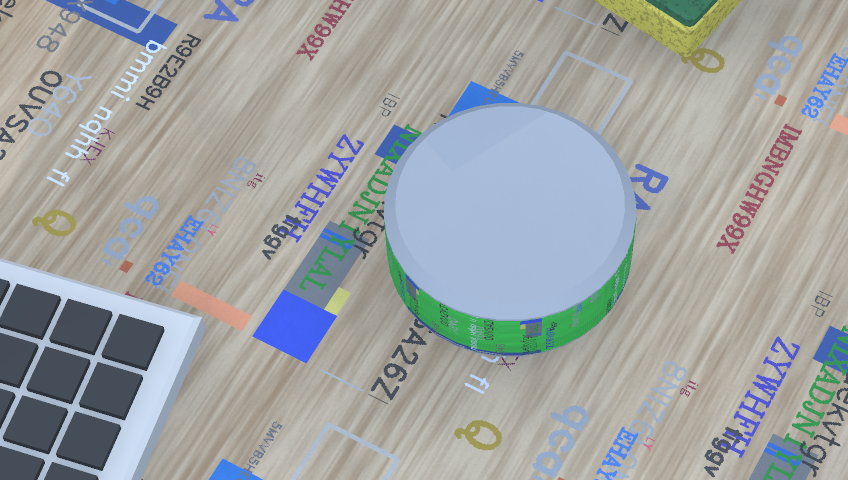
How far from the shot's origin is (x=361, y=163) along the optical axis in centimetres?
76.7

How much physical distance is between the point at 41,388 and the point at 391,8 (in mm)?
201

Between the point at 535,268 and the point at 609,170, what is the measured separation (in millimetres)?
45

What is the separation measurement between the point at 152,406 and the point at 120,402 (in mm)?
11

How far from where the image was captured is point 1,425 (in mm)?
704

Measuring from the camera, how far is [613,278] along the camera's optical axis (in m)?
0.709

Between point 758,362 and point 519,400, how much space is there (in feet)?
0.269

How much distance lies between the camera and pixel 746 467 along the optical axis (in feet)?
2.310

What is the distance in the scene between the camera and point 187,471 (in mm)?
709

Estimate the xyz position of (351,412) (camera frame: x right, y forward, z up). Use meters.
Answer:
(-0.024, 0.718, -0.058)

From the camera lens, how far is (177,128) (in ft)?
2.548

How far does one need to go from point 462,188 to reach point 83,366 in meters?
0.140

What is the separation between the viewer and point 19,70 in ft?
2.596

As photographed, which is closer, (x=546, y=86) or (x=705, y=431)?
(x=705, y=431)

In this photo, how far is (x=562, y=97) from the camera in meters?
0.778

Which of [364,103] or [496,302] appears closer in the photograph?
[496,302]

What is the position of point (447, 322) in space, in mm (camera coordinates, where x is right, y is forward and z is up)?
(8, 713, -28)

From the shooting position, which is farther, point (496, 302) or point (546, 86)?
point (546, 86)

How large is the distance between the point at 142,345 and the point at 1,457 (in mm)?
59

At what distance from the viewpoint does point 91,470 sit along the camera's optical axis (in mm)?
695

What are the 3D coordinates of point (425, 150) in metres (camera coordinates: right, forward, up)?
(0.001, 0.727, 0.030)
